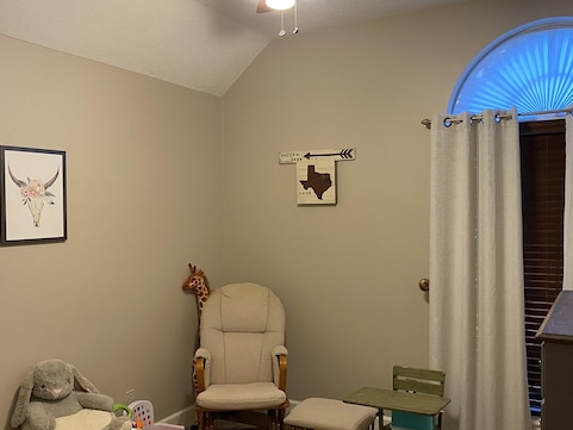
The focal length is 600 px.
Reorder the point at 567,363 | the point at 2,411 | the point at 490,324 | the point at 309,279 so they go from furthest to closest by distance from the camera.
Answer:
the point at 309,279 > the point at 490,324 > the point at 2,411 > the point at 567,363

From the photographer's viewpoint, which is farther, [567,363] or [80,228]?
[80,228]

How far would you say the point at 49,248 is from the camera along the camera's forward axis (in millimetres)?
3085

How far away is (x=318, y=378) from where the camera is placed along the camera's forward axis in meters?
4.10

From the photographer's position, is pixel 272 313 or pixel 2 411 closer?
pixel 2 411

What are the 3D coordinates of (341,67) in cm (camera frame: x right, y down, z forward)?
(36, -97, 397)

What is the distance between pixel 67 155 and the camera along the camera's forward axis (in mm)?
3196

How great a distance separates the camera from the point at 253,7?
3.60m

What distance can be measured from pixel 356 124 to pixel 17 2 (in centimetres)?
209

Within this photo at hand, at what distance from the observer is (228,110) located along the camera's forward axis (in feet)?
14.5

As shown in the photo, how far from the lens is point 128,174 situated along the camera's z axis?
3.59 metres

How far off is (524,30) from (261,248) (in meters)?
2.17

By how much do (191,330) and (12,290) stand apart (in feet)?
4.77

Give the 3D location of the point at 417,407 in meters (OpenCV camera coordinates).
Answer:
(0.69, 1.02, 3.17)

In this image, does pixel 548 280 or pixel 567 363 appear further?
pixel 548 280

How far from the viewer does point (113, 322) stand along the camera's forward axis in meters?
3.49

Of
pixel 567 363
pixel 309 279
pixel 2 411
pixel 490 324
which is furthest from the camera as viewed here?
pixel 309 279

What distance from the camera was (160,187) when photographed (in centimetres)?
384

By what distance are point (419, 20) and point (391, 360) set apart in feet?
6.99

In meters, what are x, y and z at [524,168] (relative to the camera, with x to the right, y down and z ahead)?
(1.37, -0.27, 3.49)

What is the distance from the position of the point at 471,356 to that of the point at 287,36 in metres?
2.41

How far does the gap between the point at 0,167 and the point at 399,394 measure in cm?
244

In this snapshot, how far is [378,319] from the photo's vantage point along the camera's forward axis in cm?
388
